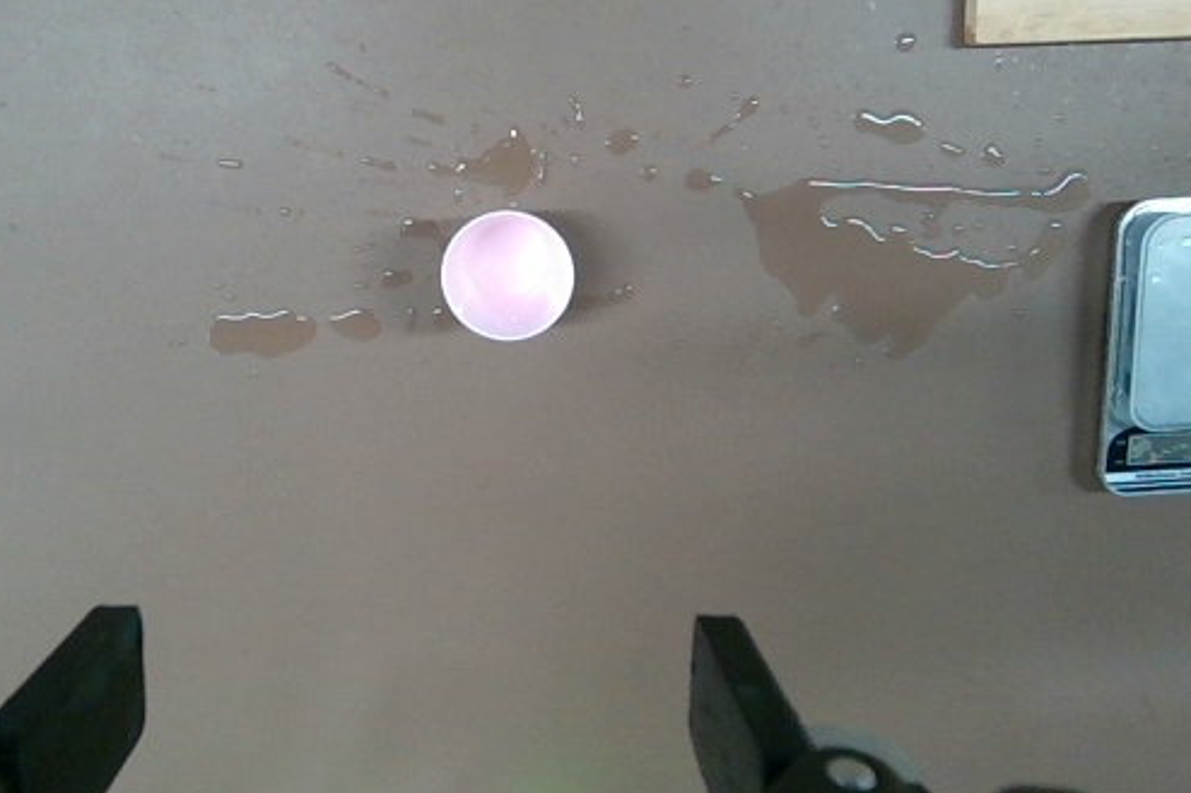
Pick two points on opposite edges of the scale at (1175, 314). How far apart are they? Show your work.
Real size ≈ 20.3 cm
Edge pixels: (1170, 198), (1170, 492)
Size in pixels = 492 - 198 = 294 px
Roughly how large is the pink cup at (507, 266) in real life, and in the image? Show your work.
Real size ≈ 7.7 cm
Edge pixels: (507, 210), (507, 341)
Size in pixels = 341 - 210 = 131 px
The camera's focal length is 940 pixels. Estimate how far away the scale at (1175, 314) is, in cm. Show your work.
Depth = focal length * real size / size in pixels = 940 * 20.3 / 294 = 64.9 cm
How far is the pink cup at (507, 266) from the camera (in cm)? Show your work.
Depth = focal length * real size / size in pixels = 940 * 7.7 / 131 = 55.3 cm
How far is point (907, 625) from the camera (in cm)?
68.2
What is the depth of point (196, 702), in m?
0.70
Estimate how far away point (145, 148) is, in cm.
61.4
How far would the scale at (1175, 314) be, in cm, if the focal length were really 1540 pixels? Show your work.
Depth = focal length * real size / size in pixels = 1540 * 20.3 / 294 = 106.3 cm
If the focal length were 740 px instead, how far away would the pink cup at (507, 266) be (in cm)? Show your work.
Depth = focal length * real size / size in pixels = 740 * 7.7 / 131 = 43.5 cm
